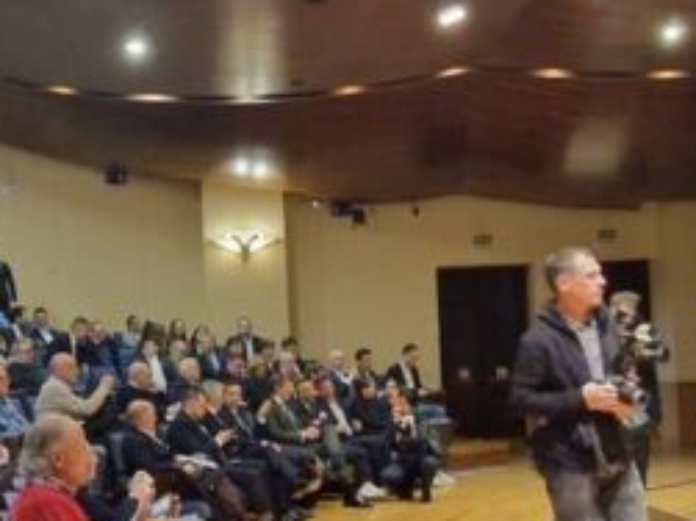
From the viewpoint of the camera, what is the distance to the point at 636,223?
13850 mm

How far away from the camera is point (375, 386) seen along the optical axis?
9.80 metres

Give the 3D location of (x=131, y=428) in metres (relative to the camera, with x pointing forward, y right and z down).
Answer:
(5.92, -1.13, 0.88)

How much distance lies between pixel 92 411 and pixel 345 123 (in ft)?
16.2

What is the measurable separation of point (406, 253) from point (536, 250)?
147 cm

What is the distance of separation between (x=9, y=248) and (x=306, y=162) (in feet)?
11.9

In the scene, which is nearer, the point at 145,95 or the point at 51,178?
the point at 145,95

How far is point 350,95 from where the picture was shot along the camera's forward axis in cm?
992

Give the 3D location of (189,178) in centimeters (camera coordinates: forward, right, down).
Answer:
(1327, -184, -95)

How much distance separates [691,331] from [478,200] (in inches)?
107

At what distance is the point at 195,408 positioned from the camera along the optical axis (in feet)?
21.7

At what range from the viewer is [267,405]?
7898 mm

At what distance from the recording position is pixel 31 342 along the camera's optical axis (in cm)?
879

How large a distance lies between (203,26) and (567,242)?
6.78 meters

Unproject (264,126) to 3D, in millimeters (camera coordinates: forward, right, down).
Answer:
(10670, -790, -1225)

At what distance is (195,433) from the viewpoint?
21.1 ft

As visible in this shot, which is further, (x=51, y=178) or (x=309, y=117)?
(x=51, y=178)

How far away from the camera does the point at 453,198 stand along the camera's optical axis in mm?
14017

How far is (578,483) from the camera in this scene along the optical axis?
3.47m

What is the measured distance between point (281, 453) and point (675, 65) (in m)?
4.59
